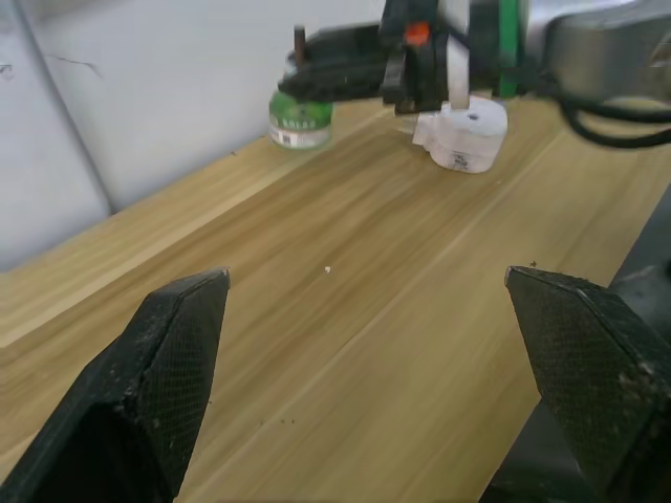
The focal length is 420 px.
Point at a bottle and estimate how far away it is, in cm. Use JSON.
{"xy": [301, 117], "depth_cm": 32.0}
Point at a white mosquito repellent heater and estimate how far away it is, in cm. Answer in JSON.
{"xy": [467, 137], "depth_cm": 34.9}
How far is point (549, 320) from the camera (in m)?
0.085
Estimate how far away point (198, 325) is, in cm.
8.1
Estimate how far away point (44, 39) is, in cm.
24.0
